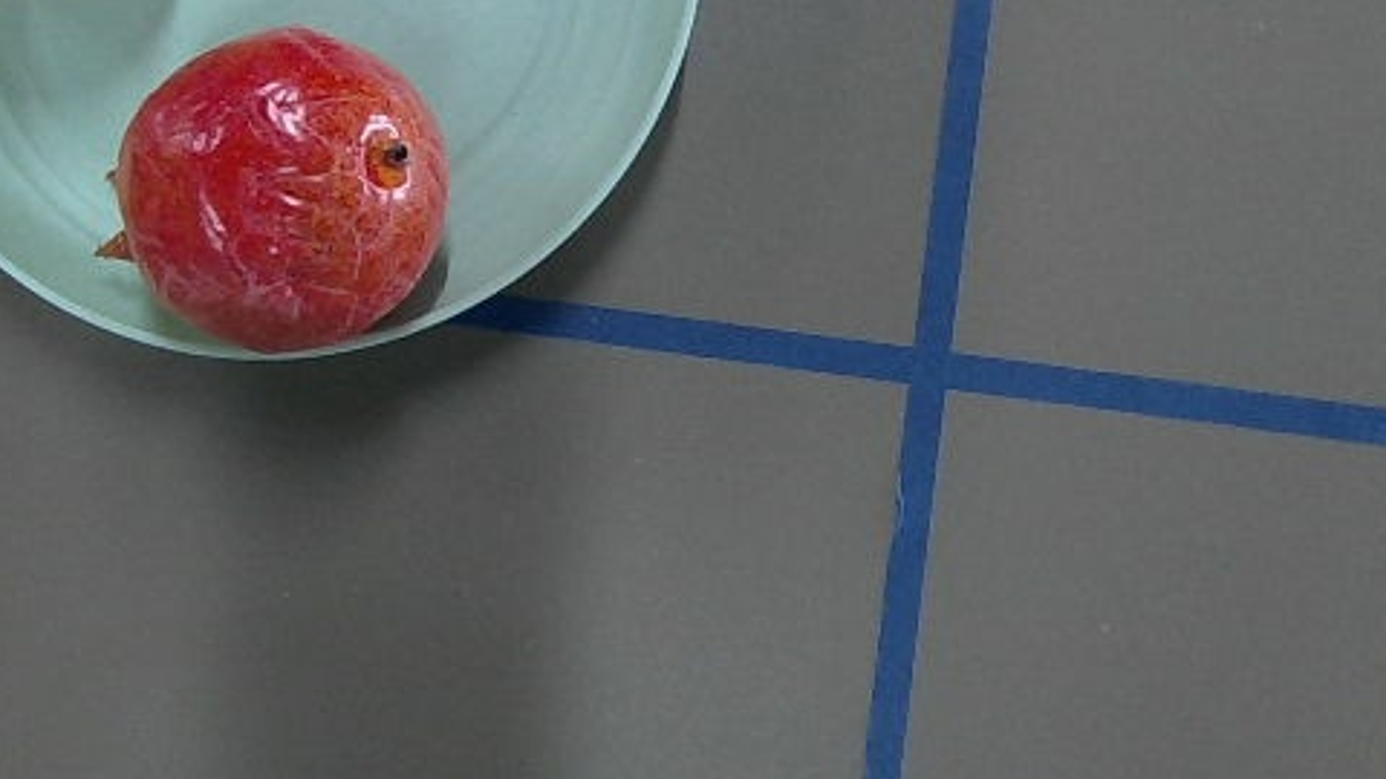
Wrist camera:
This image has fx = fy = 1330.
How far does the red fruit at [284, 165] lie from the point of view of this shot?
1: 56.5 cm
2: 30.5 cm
2
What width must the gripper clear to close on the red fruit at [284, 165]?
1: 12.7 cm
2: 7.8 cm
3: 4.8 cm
2
